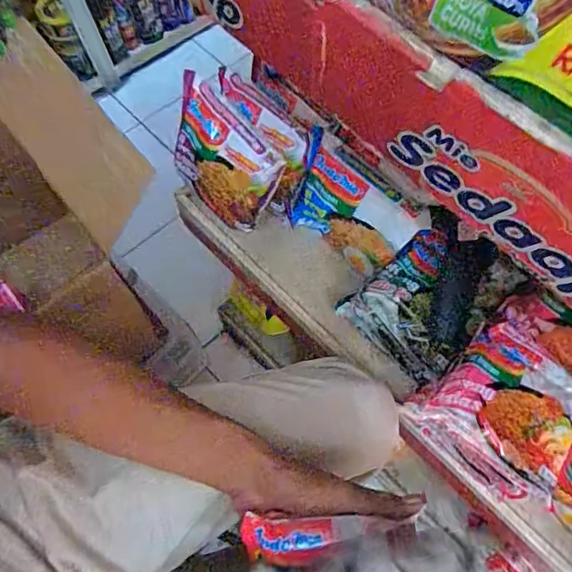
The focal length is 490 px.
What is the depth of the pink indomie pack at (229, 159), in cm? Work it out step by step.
Endpoints: (182, 80), (280, 181)
Physical size ~ 16.6 cm
Size in pixels = sqrt((280 - 182)**2 + (181 - 80)**2) = 141 px
Distance from the camera = focal length * physical size / size in pixels = 490 * 16.6 / 141 = 57.7 cm
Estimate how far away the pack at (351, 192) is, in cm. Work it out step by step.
Endpoints: (307, 132), (428, 229)
Physical size ~ 17.8 cm
Size in pixels = sqrt((428 - 307)**2 + (229 - 132)**2) = 155 px
Distance from the camera = focal length * physical size / size in pixels = 490 * 17.8 / 155 = 56.3 cm
